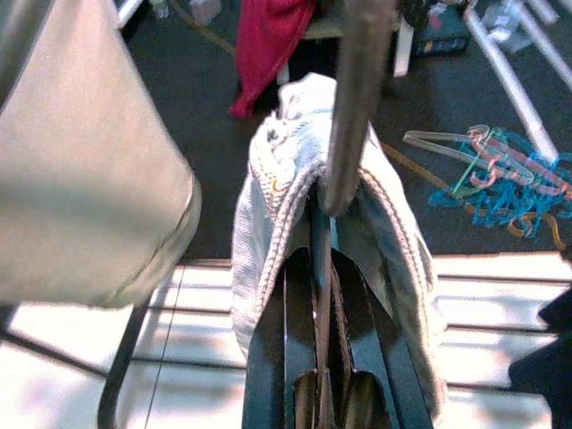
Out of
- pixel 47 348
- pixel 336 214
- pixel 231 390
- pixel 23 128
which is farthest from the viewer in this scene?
pixel 231 390

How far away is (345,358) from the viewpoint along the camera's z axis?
68 millimetres

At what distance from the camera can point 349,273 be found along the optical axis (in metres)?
0.085

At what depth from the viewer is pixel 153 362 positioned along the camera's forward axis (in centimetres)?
82.4

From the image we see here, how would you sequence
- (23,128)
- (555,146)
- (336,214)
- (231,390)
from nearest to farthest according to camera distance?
(336,214), (23,128), (231,390), (555,146)

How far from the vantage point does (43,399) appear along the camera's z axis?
817 millimetres

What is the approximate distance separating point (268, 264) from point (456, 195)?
106.4cm

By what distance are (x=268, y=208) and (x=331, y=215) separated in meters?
0.027

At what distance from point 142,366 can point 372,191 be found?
2.993 ft

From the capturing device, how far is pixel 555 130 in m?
1.161

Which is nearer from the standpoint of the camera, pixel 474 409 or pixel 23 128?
pixel 23 128

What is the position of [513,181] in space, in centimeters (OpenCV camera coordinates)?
(64.3, -7.9, 103.1)

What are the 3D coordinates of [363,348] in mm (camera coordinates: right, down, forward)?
(14, 26, 69)

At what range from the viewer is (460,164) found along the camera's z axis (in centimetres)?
110.6

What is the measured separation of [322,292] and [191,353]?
0.857 m

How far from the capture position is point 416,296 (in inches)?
3.75

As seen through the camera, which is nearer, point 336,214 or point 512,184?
point 336,214

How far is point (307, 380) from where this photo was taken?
0.215 feet

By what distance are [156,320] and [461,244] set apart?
799 mm

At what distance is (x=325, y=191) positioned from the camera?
7.3cm

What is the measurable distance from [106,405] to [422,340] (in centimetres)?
77.4

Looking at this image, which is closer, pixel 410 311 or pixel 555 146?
pixel 410 311

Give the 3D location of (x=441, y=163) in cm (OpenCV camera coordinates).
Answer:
(47.6, -14.4, 112.3)
